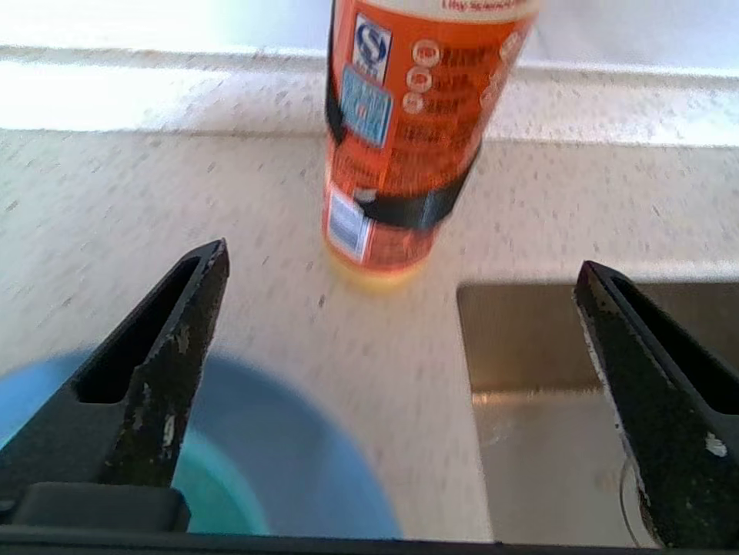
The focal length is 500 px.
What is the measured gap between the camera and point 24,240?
0.232m

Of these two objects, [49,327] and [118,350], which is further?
[49,327]

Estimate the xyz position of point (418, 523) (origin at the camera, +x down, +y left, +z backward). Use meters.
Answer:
(0.099, -0.020, -0.200)

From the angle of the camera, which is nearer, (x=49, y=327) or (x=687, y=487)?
(x=687, y=487)

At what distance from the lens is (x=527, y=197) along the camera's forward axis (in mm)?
297

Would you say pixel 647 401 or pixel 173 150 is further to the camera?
pixel 173 150

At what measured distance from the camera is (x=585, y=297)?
4.55 inches

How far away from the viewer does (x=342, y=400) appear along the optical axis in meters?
0.220

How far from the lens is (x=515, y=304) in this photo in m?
0.279

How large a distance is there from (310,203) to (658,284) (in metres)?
0.201

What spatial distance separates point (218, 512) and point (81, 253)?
139 millimetres

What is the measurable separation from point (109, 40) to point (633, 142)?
1.025 feet

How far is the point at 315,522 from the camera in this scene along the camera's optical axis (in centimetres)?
17.8

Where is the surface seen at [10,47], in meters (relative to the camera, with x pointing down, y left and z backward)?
(-0.111, 0.173, -0.236)

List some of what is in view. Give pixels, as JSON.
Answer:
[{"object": "detergent bottle", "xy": [412, 132]}]

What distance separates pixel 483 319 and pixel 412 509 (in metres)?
0.105

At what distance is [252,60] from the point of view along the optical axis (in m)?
0.256

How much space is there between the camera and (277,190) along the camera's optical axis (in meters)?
0.270
